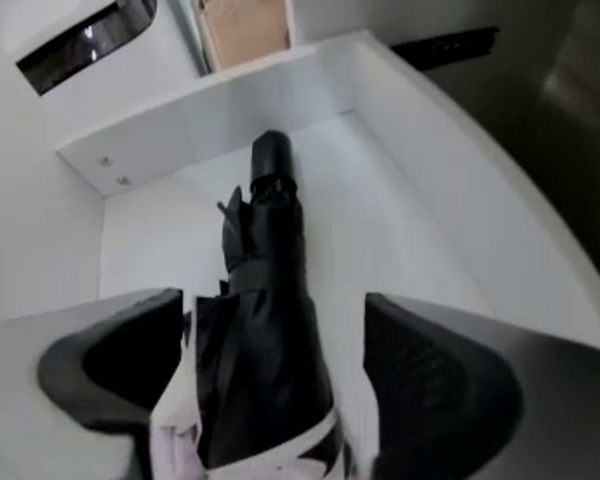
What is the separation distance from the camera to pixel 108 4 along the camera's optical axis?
0.299 m

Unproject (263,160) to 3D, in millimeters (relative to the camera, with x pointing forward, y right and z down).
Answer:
(199, -29, -62)

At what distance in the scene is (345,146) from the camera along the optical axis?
0.787ft

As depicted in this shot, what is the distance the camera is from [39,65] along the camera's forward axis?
0.297m

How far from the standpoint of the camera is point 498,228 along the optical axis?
143mm

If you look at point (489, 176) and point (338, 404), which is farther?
point (338, 404)

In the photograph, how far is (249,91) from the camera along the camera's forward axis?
0.194 metres

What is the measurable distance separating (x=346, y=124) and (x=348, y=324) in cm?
18.6

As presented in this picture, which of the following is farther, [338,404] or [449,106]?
[338,404]

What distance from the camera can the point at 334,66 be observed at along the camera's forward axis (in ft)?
0.657

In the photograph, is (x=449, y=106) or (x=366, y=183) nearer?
(x=449, y=106)

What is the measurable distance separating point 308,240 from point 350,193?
0.055 meters

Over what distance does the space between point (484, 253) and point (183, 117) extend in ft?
0.827

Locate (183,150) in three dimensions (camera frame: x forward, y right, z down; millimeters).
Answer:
(224, -112, -82)

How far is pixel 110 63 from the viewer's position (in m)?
0.385

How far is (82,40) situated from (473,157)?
0.666 metres

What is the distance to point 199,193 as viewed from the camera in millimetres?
236

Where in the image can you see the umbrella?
(263, 294)
